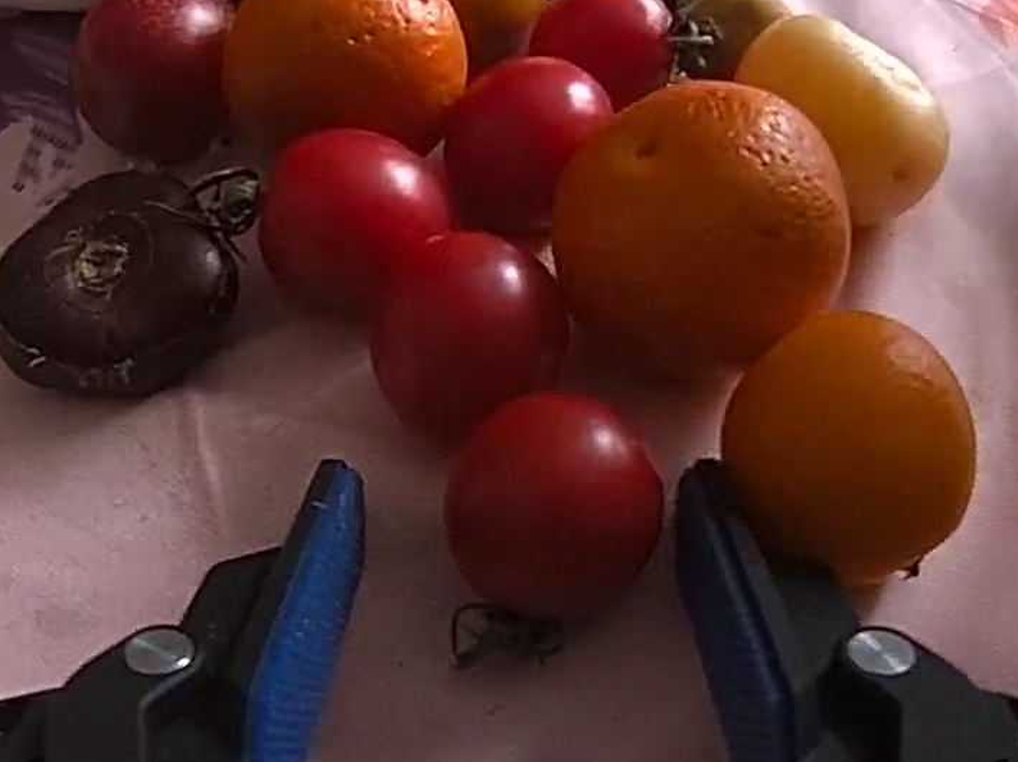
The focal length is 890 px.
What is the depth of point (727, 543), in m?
0.097
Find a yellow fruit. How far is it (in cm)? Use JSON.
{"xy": [861, 95], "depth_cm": 14.5}
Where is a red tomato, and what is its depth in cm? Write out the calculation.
Location: (469, 329)
Endpoints: (375, 376), (553, 277)
Apparent size = √((553 − 375)² + (376 − 277)²) = 204 px
Physical size ≈ 2.9 cm
Depth = focal length × physical size ÷ apparent size = 890 × 2.9 ÷ 204 = 12.7 cm
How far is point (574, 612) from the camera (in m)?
0.109
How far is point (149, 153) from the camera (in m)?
0.171
